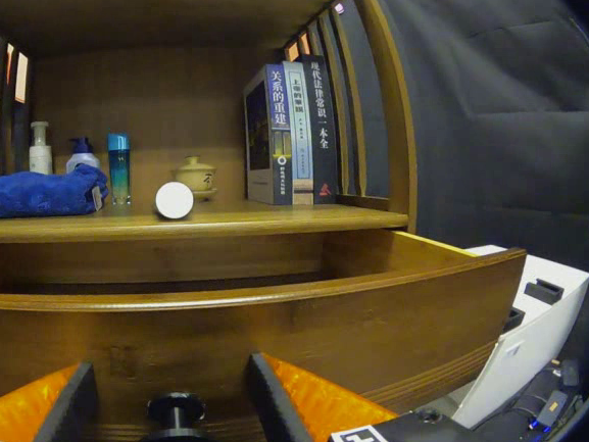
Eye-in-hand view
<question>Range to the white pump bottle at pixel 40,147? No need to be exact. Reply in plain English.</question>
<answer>The white pump bottle at pixel 40,147 has a depth from the camera of 47 centimetres.</answer>
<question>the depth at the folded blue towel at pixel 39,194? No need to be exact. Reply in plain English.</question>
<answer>Relative to the camera, the folded blue towel at pixel 39,194 sits at a depth of 34 centimetres.</answer>
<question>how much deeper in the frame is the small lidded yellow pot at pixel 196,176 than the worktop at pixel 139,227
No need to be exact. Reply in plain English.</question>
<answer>The small lidded yellow pot at pixel 196,176 sits deeper in the scene than the worktop at pixel 139,227, by 28 centimetres.</answer>
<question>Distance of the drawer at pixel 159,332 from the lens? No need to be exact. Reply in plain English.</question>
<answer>The camera sees the drawer at pixel 159,332 at a depth of 13 centimetres.</answer>
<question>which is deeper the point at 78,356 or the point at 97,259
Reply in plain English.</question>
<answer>From the camera's viewpoint, the farther of the point at 78,356 and the point at 97,259 is the point at 97,259.</answer>
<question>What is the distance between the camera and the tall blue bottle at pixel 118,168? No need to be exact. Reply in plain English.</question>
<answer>The distance from the camera to the tall blue bottle at pixel 118,168 comes out to 55 centimetres.</answer>
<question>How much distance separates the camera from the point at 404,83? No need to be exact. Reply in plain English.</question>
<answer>The range from the camera to the point at 404,83 is 40 centimetres.</answer>
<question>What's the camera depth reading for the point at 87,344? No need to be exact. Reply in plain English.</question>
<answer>From where the picture was taken, the point at 87,344 is about 12 centimetres away.</answer>
